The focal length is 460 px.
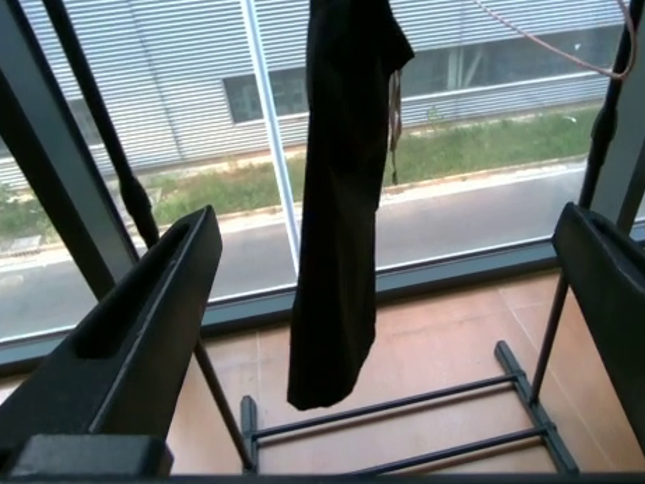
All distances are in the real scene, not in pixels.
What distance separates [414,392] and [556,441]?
0.38 m

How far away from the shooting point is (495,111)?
1359 millimetres

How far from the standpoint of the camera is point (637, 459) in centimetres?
104.5

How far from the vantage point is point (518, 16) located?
1204mm

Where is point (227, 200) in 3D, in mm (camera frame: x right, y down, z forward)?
(-307, -135, 1514)

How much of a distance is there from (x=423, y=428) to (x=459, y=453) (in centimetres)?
11.5

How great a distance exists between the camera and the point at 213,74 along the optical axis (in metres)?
1.28

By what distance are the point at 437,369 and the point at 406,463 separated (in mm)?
309

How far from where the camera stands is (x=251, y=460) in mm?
1168

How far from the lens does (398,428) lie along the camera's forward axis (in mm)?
1217

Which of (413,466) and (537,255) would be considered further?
(537,255)

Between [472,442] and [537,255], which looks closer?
[472,442]

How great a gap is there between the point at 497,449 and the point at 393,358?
0.39 m

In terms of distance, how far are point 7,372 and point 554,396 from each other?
1737 millimetres

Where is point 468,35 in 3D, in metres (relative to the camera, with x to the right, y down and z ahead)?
(0.405, -0.574, 1.230)

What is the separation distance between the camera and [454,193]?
151.1cm

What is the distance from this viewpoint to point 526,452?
3.635 ft

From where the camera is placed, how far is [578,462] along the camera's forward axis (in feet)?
3.50

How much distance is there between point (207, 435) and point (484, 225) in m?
1.12

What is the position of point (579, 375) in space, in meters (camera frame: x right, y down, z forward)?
(0.743, 0.387, 1.253)
